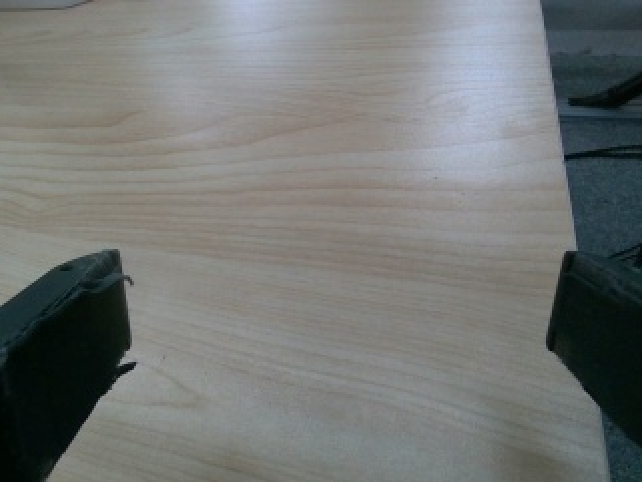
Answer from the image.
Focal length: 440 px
Along the camera's viewing axis, the spot at pixel 31,159 is 21 cm out.
Along the camera's viewing axis, the spot at pixel 494,53 is 22 cm out.
Along the camera's viewing axis, the spot at pixel 486,75 is 21 cm out.
Along the camera's viewing axis, the spot at pixel 606,93 is 123 cm out.
Along the camera's viewing axis, the spot at pixel 462,103 is 20 cm out.
